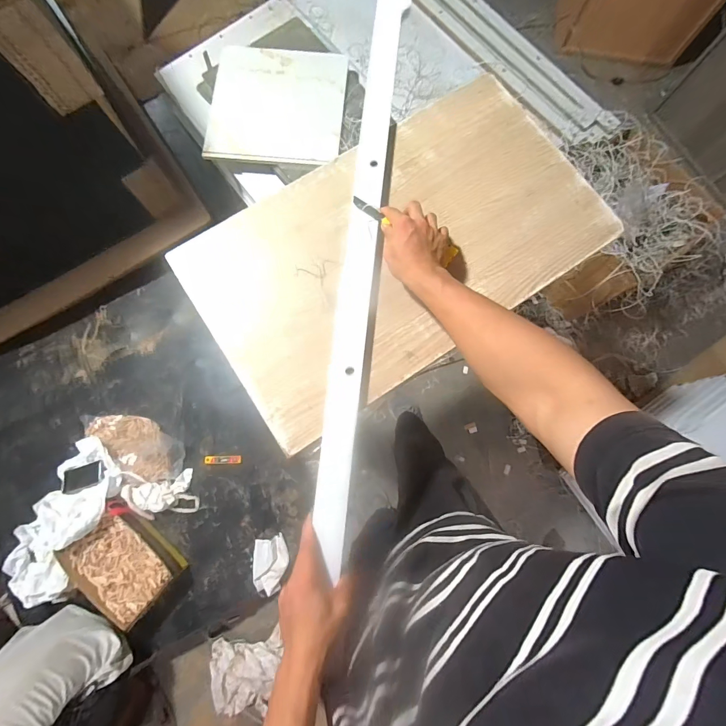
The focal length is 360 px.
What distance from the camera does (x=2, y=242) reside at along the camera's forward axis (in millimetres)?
1232

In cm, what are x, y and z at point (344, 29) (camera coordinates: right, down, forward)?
(-6.5, -120.2, 127.1)

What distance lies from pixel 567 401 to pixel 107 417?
1.536m

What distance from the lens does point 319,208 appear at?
1.928 feet

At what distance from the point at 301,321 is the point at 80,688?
1227 mm

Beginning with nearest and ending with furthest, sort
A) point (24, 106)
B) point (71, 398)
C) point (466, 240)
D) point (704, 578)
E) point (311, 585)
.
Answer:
point (704, 578) → point (311, 585) → point (466, 240) → point (24, 106) → point (71, 398)

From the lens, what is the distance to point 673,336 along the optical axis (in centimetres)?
142.1

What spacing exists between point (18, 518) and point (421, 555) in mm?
1558

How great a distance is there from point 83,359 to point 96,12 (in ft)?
5.060

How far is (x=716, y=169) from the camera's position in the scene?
1480 millimetres

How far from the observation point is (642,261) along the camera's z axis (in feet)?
3.662

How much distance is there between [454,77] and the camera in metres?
1.256

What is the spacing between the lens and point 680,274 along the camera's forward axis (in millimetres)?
1429

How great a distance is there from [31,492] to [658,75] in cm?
295.0

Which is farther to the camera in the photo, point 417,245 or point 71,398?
point 71,398

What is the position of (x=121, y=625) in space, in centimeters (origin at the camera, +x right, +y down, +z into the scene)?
(-75.0, 81.6, 111.6)

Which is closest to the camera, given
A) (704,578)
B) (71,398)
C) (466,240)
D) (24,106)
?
(704,578)

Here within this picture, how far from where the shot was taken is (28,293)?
1.378 m

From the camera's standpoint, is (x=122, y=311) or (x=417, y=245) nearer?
(x=417, y=245)

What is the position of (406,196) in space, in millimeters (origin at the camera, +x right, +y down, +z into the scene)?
(73, -278, 591)

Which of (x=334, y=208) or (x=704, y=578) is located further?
(x=334, y=208)

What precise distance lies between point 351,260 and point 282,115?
0.981 m

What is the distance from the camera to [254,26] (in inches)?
50.12
